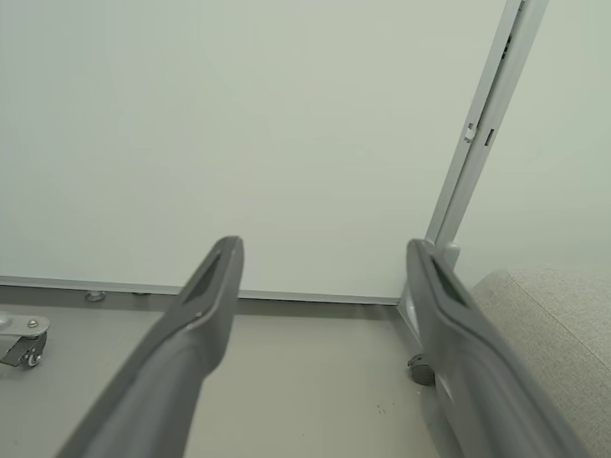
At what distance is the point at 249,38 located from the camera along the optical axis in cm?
65.8

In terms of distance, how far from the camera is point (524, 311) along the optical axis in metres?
0.563

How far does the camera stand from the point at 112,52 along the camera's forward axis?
628 mm

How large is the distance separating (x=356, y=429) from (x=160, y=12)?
750 millimetres

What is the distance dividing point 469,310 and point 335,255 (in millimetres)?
798

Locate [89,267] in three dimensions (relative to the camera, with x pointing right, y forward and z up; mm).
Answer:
(-409, 784, -74)

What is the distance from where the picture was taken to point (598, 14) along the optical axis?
0.746 meters

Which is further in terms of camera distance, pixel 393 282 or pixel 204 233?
pixel 393 282

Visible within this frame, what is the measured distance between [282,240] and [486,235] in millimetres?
471

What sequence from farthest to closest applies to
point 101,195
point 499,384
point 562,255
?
point 562,255 → point 101,195 → point 499,384

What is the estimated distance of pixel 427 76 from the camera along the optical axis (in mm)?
741

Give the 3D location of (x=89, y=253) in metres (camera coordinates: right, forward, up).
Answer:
(-0.403, 0.771, -0.046)

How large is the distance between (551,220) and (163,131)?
865 millimetres

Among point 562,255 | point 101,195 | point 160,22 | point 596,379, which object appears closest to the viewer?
point 596,379

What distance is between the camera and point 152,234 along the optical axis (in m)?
0.778

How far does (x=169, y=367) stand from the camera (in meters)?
0.071

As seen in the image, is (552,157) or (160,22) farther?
(552,157)

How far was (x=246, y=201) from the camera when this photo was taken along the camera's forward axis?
2.569ft

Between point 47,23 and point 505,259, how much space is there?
1009mm

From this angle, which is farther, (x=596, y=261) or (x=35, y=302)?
(x=596, y=261)

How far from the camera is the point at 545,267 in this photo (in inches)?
25.05

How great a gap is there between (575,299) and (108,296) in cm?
86.8

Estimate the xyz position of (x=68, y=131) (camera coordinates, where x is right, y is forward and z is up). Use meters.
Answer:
(-0.385, 0.667, 0.159)
